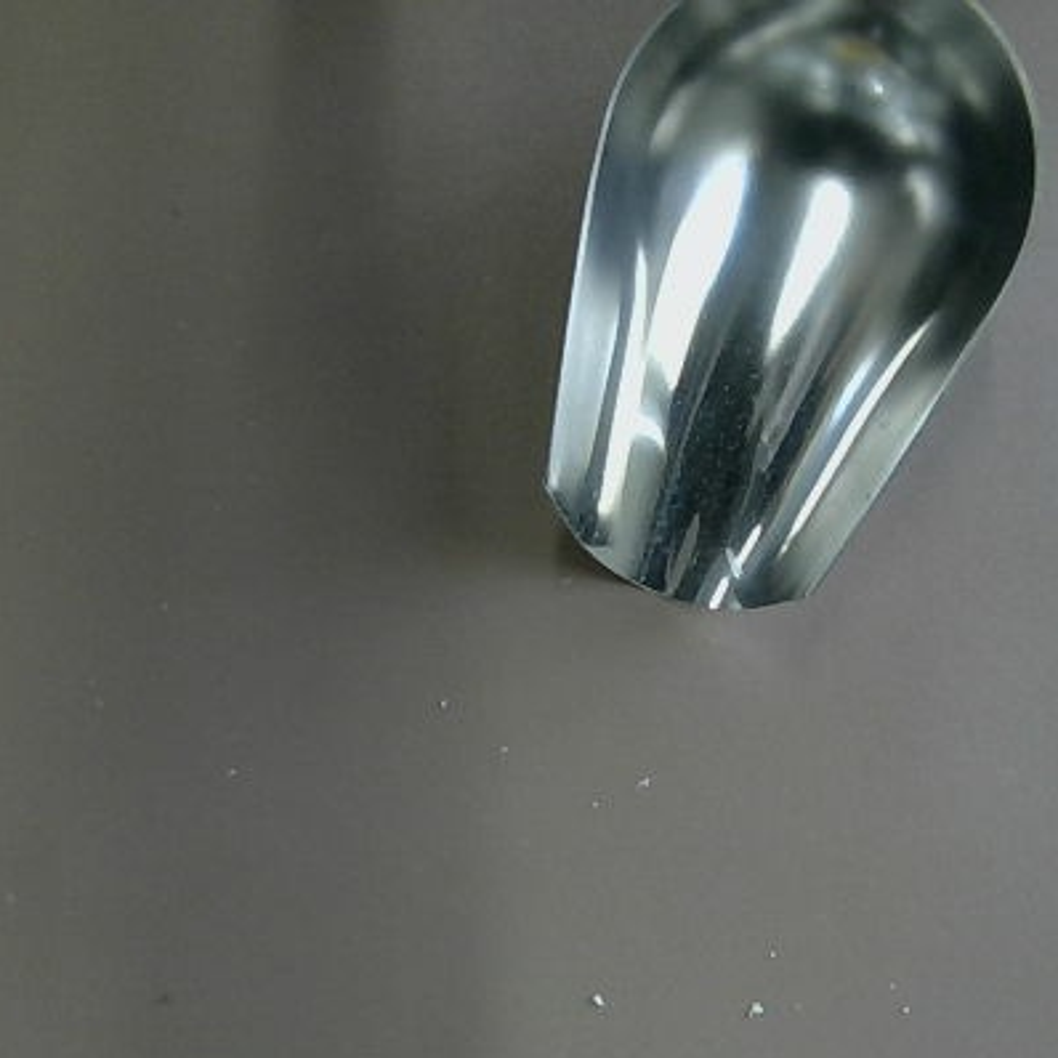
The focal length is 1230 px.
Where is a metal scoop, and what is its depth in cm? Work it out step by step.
Position in the image: (814, 174)
Edge pixels: (578, 260), (976, 327)
Size in the image = √((976 − 578)² + (327 − 260)²) = 404 px
True size ≈ 9.1 cm
Depth = focal length × true size / size in the image = 1230 × 9.1 / 404 = 27.7 cm
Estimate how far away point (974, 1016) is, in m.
0.308
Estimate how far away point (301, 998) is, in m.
0.301
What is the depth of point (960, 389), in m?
0.307
